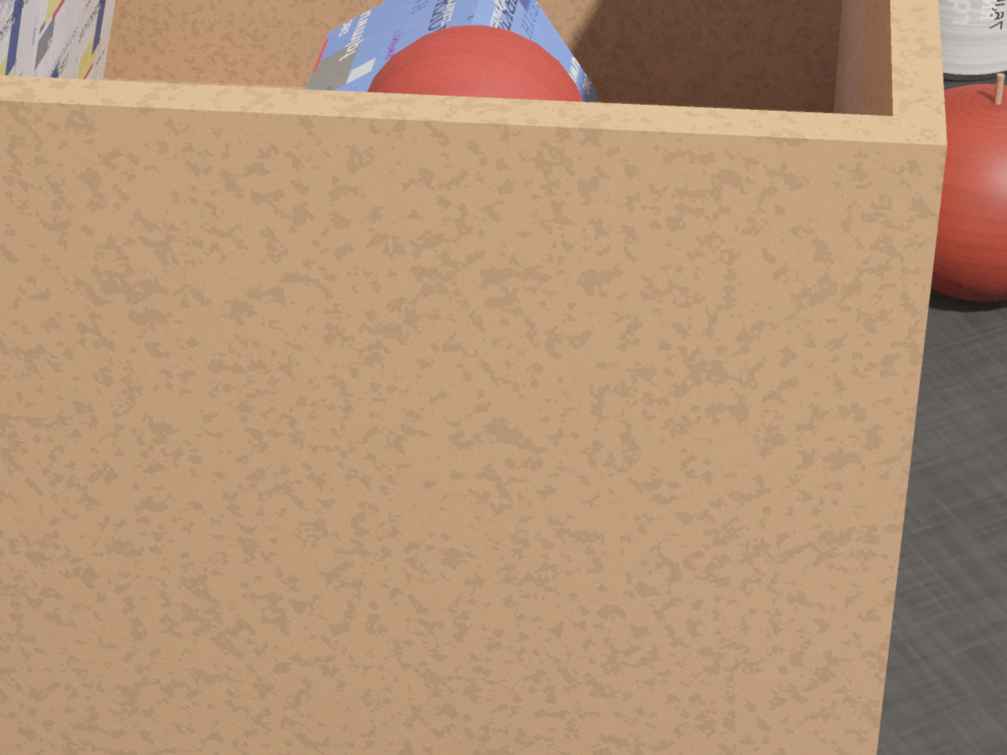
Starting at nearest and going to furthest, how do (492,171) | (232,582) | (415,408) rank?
(492,171) → (415,408) → (232,582)

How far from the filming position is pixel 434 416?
45.9 cm

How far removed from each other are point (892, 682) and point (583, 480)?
175mm

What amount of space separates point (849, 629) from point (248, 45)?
0.460m

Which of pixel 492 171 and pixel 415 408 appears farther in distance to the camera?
pixel 415 408

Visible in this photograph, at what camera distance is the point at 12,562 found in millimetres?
501

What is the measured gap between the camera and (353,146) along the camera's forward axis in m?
0.421

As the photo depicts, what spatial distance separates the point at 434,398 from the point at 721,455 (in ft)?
0.201

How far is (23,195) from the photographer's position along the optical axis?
438 millimetres

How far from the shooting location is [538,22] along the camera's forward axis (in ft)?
2.491

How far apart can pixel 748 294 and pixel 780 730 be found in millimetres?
122

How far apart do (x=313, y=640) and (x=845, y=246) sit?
162 millimetres

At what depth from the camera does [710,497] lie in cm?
46.2

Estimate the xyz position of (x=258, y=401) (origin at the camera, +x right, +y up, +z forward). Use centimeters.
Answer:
(-5.2, -0.5, 46.2)

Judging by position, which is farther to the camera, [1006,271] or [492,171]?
[1006,271]

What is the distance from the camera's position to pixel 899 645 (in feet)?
2.008

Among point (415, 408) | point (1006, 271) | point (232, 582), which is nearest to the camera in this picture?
point (415, 408)

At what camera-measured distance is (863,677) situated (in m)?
0.488

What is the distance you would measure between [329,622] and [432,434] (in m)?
0.063

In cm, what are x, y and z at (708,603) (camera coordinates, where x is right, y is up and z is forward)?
(4.5, -5.0, 48.0)

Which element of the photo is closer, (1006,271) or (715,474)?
(715,474)

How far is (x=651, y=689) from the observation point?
49.8 cm

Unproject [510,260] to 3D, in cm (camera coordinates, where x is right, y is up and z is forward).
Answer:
(0.1, 2.3, 43.2)
